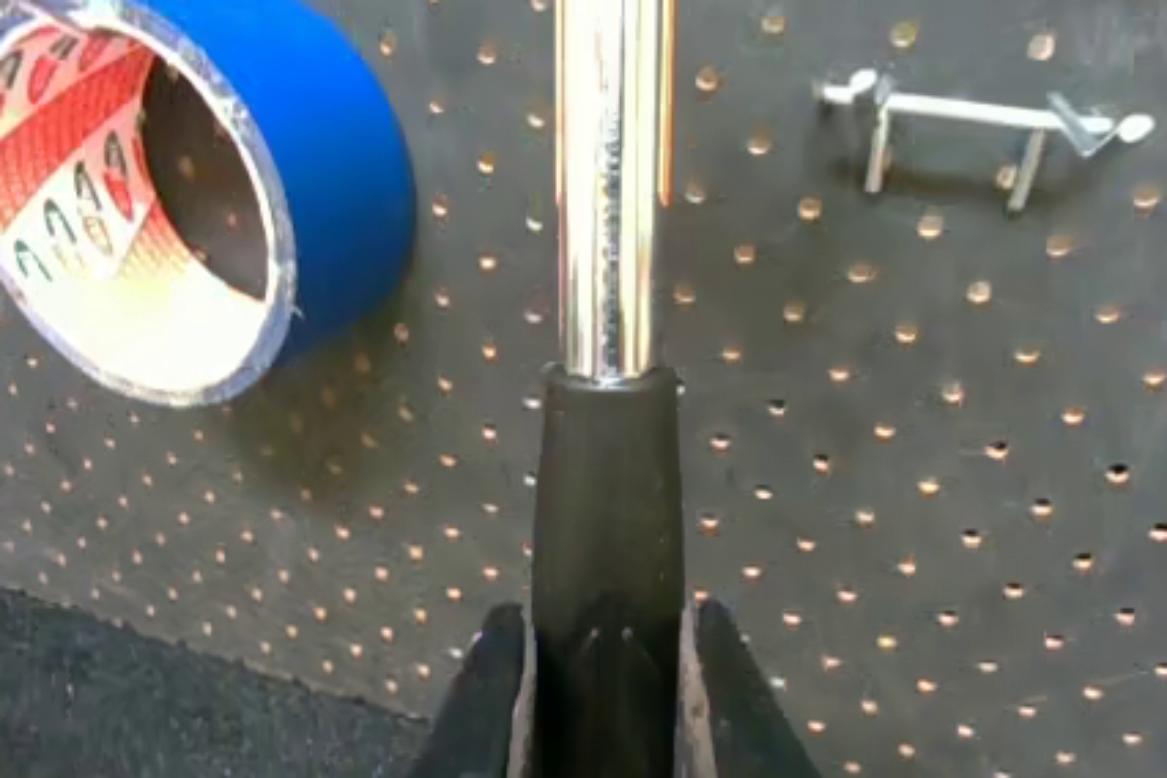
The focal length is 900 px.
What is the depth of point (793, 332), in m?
0.21
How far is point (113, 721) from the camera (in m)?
0.32
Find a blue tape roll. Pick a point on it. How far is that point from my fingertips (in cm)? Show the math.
Where the fingertips would meet: at (606, 618), depth ≈ 9.9 cm
Blue tape roll: at (239, 36), depth ≈ 19.1 cm
Ahead = object depth − fingertip depth = 19.1 − 9.9 = 9.2 cm
Right of the fingertips ≈ -7.8 cm
Down from the fingertips ≈ -9.6 cm
Distance = √(ahead² + right² + down²) = √(9.2² + (-7.8)² + (-9.6)²) = 15.4 cm
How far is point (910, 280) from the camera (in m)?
0.20
